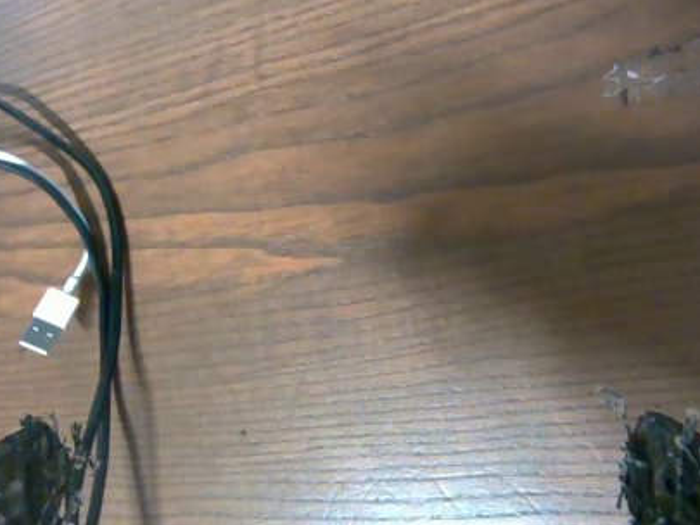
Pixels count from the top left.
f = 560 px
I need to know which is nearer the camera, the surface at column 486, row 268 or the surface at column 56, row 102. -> Looks like the surface at column 486, row 268.
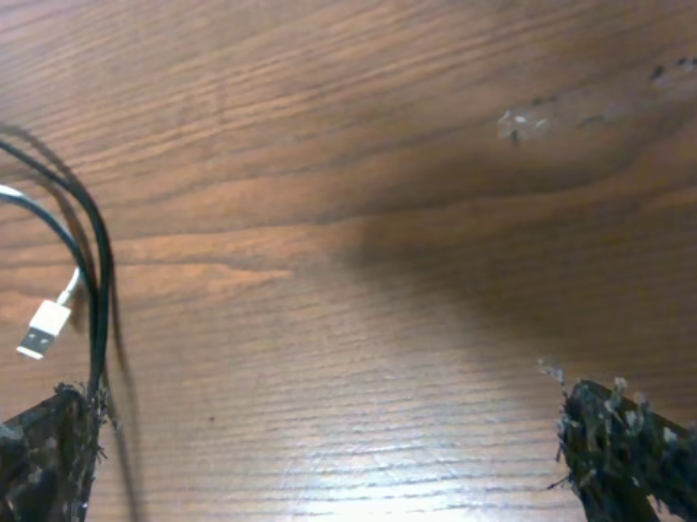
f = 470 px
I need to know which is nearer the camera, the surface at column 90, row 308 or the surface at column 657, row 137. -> Looks like the surface at column 657, row 137.
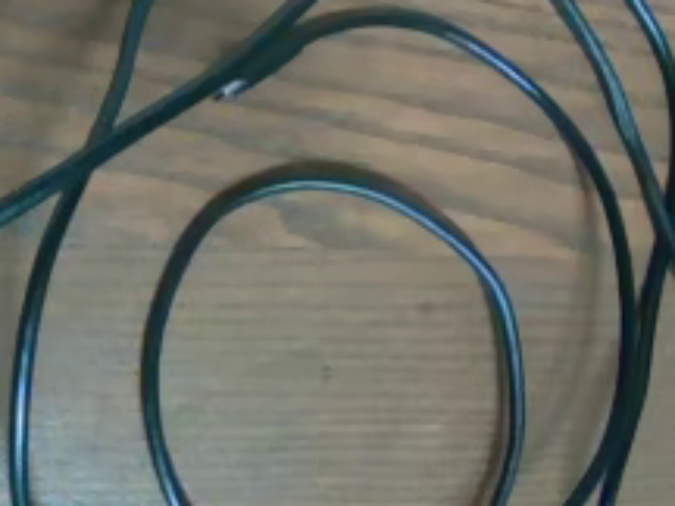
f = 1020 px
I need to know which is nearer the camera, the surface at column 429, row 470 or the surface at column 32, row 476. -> Looks like the surface at column 32, row 476.
